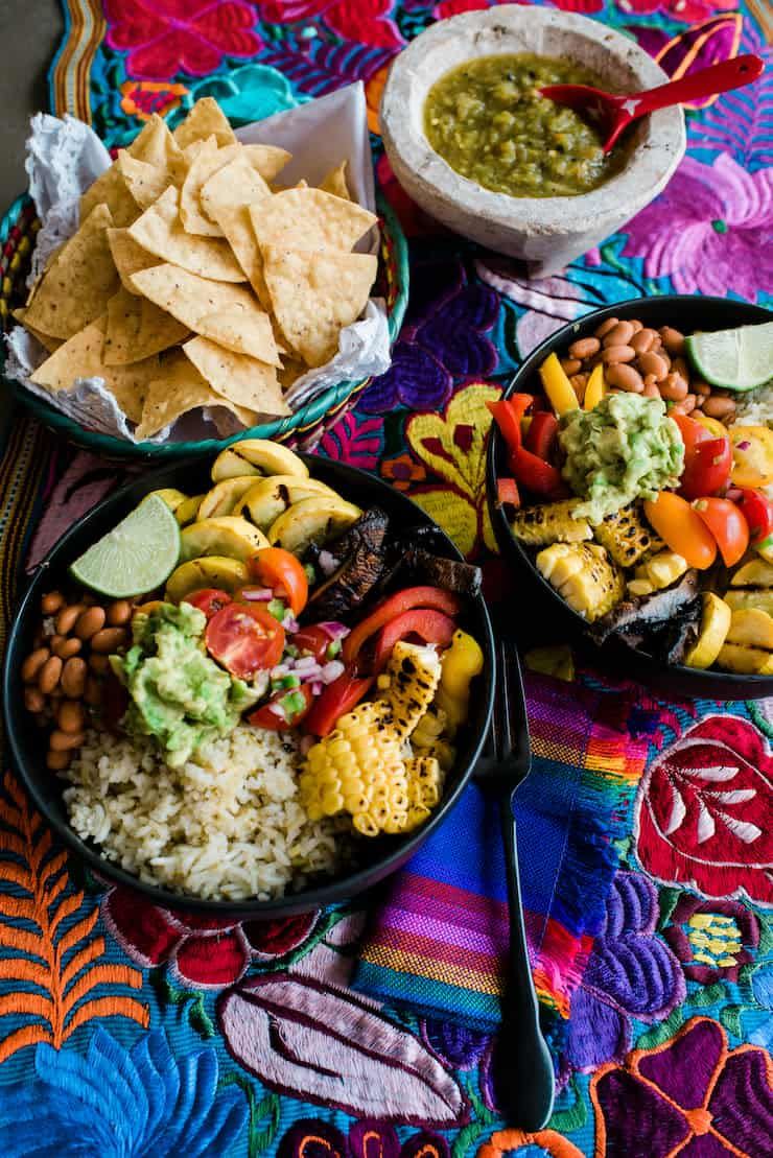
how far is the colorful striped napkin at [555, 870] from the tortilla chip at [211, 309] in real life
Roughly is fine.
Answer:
It comes to 288 mm.
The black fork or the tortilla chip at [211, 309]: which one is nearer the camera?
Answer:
The black fork is closer to the camera.
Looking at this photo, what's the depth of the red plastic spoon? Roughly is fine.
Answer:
Around 646 mm.
